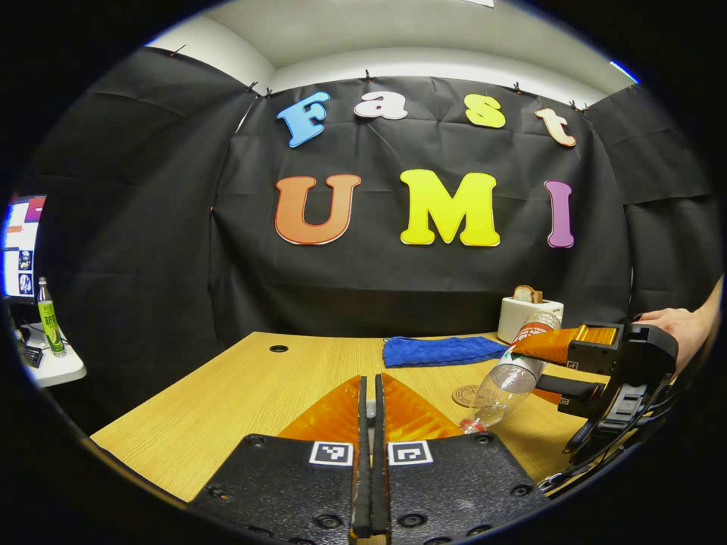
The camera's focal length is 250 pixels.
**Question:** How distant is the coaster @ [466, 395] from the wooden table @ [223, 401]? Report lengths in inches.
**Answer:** approximately 16.8 inches

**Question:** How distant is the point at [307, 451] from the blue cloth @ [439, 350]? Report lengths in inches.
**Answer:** approximately 21.6 inches

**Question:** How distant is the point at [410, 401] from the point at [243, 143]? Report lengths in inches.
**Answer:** approximately 43.0 inches

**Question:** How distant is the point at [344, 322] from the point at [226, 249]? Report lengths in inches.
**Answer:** approximately 19.7 inches

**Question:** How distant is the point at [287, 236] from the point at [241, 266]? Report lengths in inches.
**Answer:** approximately 8.0 inches

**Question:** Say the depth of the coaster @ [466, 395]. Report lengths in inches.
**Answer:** approximately 13.9 inches

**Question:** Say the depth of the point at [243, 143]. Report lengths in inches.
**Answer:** approximately 30.2 inches

